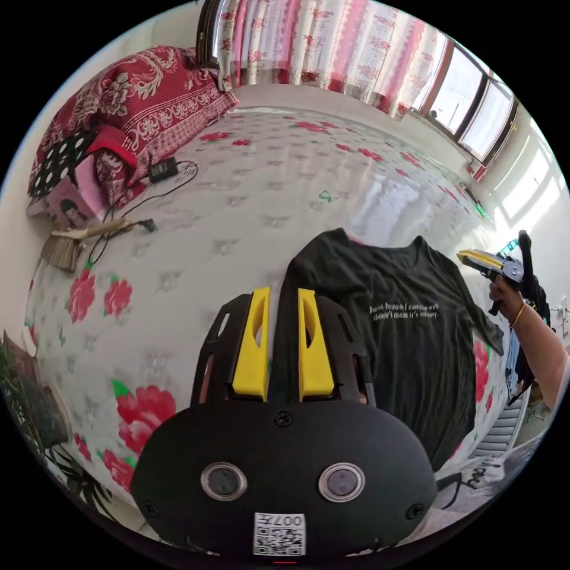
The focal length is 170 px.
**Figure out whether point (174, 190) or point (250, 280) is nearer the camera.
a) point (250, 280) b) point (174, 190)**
a) point (250, 280)

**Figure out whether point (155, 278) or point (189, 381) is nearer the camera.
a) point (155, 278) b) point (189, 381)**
b) point (189, 381)

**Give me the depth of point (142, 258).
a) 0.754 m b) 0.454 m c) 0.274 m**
c) 0.274 m

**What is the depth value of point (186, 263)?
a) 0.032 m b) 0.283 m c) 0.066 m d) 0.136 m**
b) 0.283 m

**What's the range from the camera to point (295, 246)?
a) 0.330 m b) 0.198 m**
a) 0.330 m

